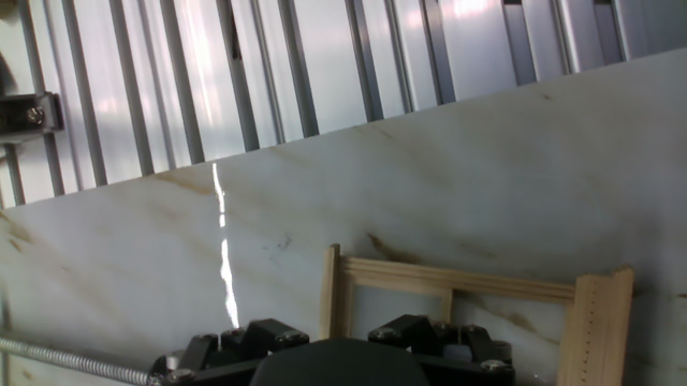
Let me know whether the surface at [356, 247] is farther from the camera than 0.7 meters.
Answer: no
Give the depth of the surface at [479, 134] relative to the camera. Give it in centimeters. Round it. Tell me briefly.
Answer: In this image, the depth of the surface at [479, 134] is roughly 25 centimeters.
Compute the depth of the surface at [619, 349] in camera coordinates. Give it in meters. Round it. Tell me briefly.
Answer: From the lens, the surface at [619, 349] is about 0.21 meters away.
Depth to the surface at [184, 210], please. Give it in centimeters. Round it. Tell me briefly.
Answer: The surface at [184, 210] lies at roughly 31 centimeters from the camera.
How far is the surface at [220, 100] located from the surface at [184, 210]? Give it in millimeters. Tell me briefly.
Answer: The straight-line distance between the surface at [220, 100] and the surface at [184, 210] is 75 millimeters.
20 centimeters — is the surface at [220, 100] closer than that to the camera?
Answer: no
